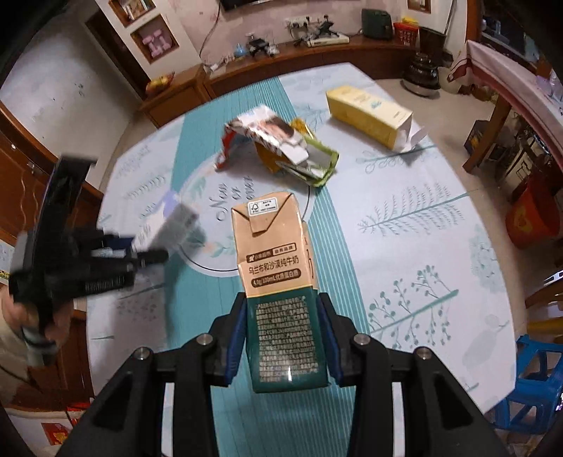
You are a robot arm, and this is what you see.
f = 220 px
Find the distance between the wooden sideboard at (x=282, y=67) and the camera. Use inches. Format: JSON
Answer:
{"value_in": 43.8}
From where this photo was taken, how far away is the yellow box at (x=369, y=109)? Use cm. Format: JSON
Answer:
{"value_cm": 21.6}
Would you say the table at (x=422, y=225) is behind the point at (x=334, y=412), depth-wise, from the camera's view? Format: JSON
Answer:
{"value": true}
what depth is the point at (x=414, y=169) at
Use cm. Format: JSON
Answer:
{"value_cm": 21.5}
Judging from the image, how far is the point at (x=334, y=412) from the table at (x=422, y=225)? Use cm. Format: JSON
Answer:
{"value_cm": 20.4}
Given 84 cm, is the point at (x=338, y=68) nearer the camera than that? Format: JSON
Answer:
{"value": true}
